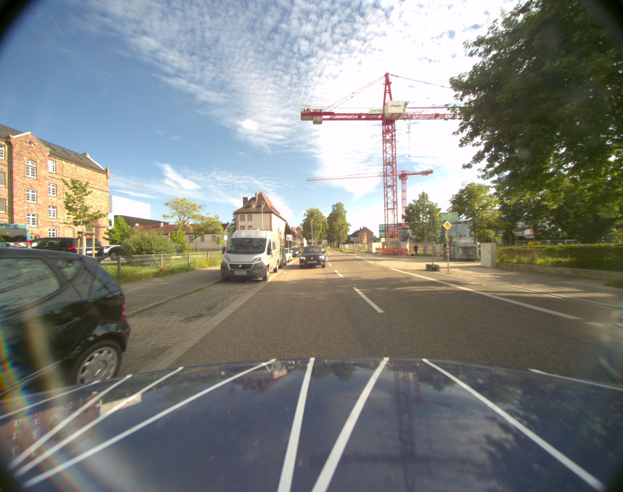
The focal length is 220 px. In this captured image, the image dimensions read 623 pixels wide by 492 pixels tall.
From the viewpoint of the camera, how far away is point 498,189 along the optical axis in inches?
397

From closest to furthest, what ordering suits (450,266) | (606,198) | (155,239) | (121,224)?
(606,198) → (155,239) → (450,266) → (121,224)

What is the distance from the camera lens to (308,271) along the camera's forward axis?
14421 mm

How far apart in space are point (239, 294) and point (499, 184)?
35.5ft

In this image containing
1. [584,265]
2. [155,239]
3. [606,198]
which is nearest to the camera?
[606,198]

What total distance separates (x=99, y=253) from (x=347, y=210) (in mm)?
72525

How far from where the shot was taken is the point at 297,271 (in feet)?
48.6

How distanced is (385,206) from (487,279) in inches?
1438

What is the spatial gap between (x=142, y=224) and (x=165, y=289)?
7952 centimetres

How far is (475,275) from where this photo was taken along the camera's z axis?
10770 millimetres

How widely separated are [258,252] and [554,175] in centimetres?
1141

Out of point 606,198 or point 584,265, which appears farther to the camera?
point 584,265

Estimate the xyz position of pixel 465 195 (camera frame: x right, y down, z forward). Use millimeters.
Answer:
(15400, -5307, 22081)

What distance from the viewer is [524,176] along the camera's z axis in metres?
8.21

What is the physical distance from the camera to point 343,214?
230 feet

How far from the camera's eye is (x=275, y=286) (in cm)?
927

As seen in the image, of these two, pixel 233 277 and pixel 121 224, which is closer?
pixel 233 277

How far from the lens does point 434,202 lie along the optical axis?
32.9 metres

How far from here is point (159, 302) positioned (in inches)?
250

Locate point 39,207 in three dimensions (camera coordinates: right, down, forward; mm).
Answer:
(-43584, -6439, 34844)

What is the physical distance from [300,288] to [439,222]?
98.7 feet

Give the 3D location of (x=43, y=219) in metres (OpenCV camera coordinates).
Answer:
(-43.46, -4.59, 35.32)

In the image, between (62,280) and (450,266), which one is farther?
(450,266)
